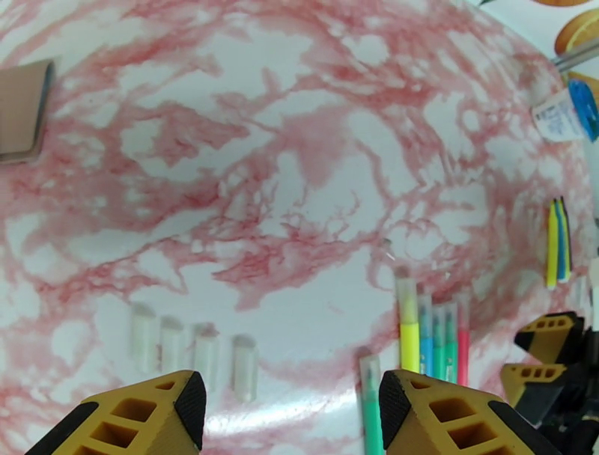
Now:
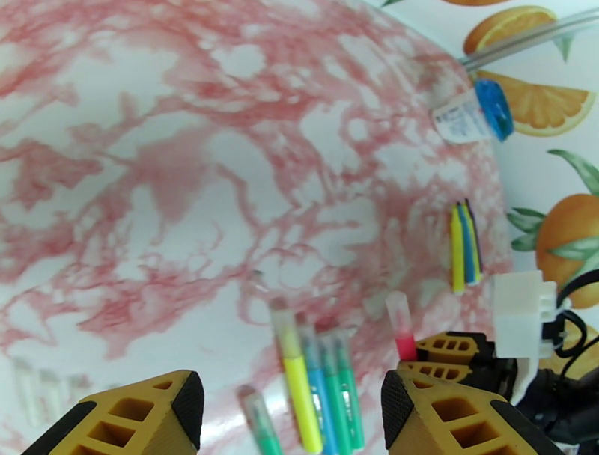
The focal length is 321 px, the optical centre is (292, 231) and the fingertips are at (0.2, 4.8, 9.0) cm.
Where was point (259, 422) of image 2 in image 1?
[370, 384]
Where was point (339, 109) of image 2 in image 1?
[455, 100]
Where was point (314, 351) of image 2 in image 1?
[428, 320]
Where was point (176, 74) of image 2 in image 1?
[312, 56]
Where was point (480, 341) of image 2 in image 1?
[574, 317]
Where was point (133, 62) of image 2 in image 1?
[271, 42]
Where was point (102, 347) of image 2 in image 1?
[236, 298]
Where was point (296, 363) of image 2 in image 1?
[412, 329]
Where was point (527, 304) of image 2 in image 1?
out of view
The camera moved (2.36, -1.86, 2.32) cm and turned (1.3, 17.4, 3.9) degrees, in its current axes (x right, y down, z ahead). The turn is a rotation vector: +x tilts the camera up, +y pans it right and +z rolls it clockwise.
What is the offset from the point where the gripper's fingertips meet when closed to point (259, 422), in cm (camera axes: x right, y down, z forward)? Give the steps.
In image 1: (370, 384)
Lens distortion: too large to triangulate
Estimated depth ≈ 19.5 cm
Right of the camera ≈ -2.4 cm
Down from the camera ≈ 13.6 cm
Offset = (right, down, depth) - fingertips = (-2.4, 13.6, 19.5) - (0.2, 4.8, 9.0) = (-2.6, 8.8, 10.5) cm
Would closing now pinch that exact spot? no
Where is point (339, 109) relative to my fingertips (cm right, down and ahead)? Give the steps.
In image 1: (455, 100)
Lens distortion: small
Corrected for the turn = (455, 100) rotated by (-1.3, -17.4, -3.9) degrees = (337, 113)
Parallax in y = 113 - 109 = 4 px, too small to triangulate
Estimated depth ≈ 29.6 cm
Right of the camera ≈ 4.6 cm
Down from the camera ≈ -12.0 cm
Offset = (right, down, depth) - fingertips = (4.6, -12.0, 29.6) - (0.2, 4.8, 9.0) = (4.4, -16.8, 20.6) cm
Would closing now pinch that exact spot? no
